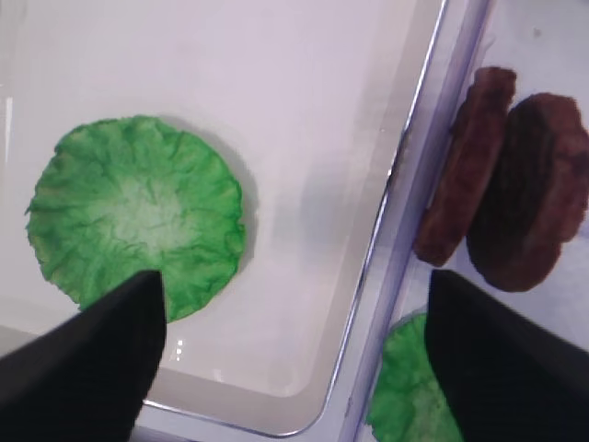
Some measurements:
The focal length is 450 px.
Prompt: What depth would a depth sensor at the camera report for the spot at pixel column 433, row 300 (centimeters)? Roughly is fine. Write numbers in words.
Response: Twelve centimetres

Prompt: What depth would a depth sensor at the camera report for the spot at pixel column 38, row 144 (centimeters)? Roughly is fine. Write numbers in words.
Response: Twenty-eight centimetres

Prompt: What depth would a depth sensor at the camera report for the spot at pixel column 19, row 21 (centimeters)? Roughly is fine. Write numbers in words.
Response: Twenty-six centimetres

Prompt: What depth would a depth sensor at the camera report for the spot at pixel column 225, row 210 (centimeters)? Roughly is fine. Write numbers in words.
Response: Twenty-five centimetres

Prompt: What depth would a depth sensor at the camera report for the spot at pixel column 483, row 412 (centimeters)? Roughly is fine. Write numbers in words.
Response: Nine centimetres

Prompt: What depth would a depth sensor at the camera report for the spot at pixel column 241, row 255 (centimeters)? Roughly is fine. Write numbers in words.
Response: Twenty-six centimetres

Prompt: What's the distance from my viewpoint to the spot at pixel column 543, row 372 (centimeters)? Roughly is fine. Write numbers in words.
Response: Seven centimetres

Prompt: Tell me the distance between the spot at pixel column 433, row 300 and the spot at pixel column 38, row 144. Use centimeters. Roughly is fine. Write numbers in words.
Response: Twenty-six centimetres

